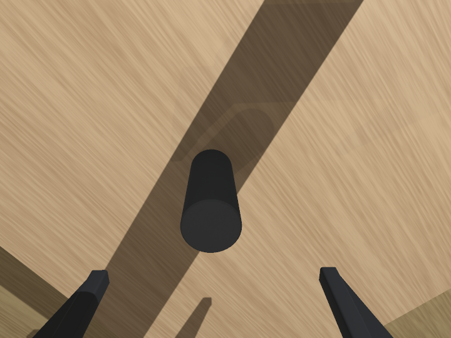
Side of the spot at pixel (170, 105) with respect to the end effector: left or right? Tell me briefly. Left.
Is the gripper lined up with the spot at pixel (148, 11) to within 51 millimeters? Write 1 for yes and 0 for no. 0
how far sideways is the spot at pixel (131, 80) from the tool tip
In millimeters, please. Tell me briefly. Close to 55 millimeters left.
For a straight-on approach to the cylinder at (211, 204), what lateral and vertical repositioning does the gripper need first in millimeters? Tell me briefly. About 1 millimeter left and 30 millimeters up.
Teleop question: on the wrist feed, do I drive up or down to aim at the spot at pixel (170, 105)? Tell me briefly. In the picture, up.
